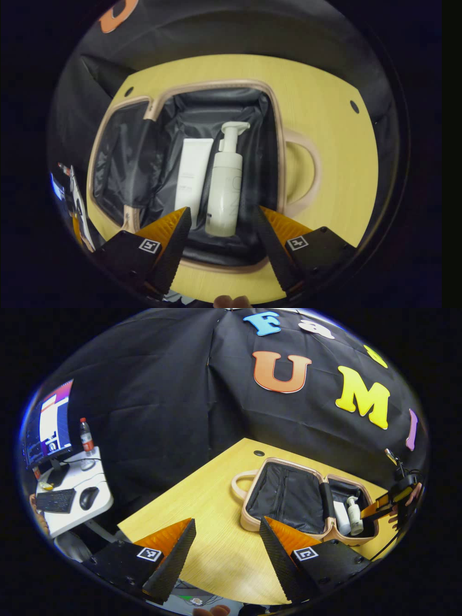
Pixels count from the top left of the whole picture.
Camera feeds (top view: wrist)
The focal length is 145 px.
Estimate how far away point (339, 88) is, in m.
0.30
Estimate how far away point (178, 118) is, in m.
0.29
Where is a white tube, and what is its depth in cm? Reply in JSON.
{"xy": [193, 175], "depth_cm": 22.6}
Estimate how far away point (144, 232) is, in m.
0.08
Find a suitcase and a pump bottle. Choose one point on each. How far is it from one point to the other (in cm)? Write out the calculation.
Suitcase: at (278, 160), depth ≈ 16.5 cm
Pump bottle: at (225, 188), depth ≈ 17.6 cm
Offset across the image ≈ 7.6 cm
Depth offset = 17.6 - 16.5 = 1.1 cm
Distance = √(offset across the image² + depth offset²) = √(7.6² + 1.1²) = 7.7 cm
